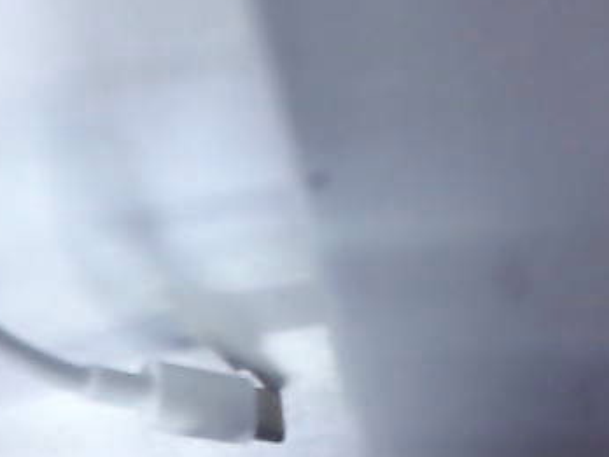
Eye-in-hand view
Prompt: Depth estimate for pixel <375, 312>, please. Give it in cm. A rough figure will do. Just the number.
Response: 11

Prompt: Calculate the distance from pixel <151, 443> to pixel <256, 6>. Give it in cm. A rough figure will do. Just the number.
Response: 7

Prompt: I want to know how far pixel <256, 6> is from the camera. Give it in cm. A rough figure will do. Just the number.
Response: 9

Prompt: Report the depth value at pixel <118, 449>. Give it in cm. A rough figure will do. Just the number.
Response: 13

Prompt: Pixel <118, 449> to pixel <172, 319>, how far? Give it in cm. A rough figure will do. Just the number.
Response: 3

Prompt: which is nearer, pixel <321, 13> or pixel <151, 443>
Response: pixel <321, 13>

